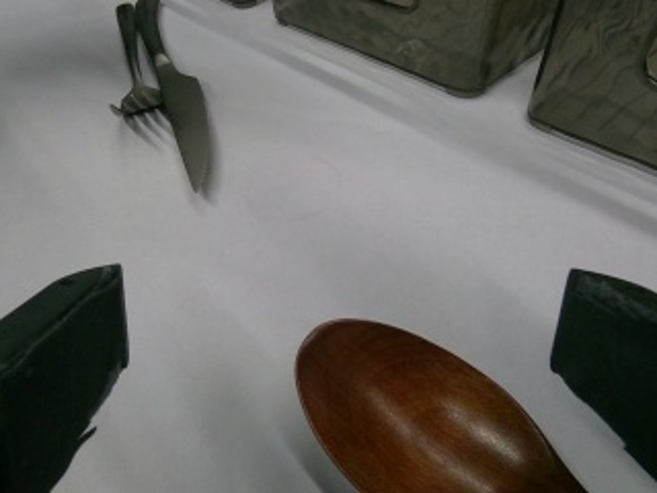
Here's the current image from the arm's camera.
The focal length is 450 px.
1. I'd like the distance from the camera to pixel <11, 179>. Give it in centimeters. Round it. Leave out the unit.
20
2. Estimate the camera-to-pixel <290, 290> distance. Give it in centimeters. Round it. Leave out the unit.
15
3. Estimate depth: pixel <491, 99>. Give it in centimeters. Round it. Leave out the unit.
21
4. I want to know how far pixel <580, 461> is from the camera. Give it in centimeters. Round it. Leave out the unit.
11
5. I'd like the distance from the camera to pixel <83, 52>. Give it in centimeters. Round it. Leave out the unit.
28
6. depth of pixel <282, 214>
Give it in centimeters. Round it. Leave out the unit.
17
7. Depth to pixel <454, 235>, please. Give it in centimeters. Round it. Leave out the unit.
16
